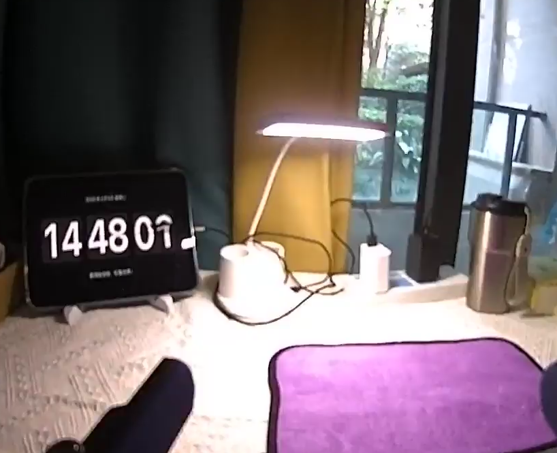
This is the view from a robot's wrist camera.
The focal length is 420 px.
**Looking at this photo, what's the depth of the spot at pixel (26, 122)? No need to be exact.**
0.56 m.

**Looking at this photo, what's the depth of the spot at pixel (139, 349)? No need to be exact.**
0.45 m.

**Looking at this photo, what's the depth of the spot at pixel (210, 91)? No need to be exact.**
0.57 m.

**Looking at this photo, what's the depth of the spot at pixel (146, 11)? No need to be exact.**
0.52 m.

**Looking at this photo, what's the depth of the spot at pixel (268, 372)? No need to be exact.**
0.42 m.

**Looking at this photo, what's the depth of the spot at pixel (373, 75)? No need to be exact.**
2.10 m.

